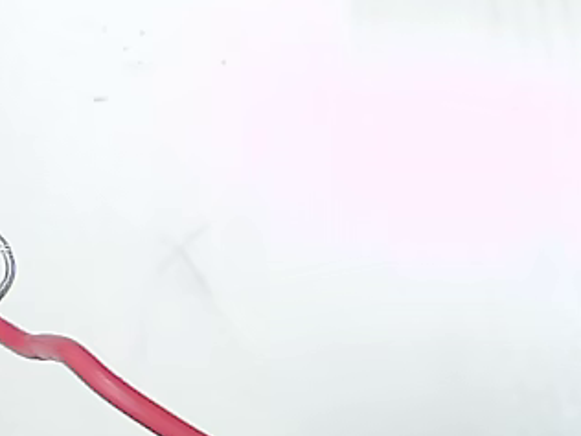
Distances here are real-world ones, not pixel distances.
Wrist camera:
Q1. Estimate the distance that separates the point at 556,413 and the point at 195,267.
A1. About 0.076 m

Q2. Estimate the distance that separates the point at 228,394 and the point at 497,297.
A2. About 0.056 m

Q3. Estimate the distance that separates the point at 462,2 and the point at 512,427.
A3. About 0.097 m

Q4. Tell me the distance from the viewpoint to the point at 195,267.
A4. About 0.253 m

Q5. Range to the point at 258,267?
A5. About 0.253 m

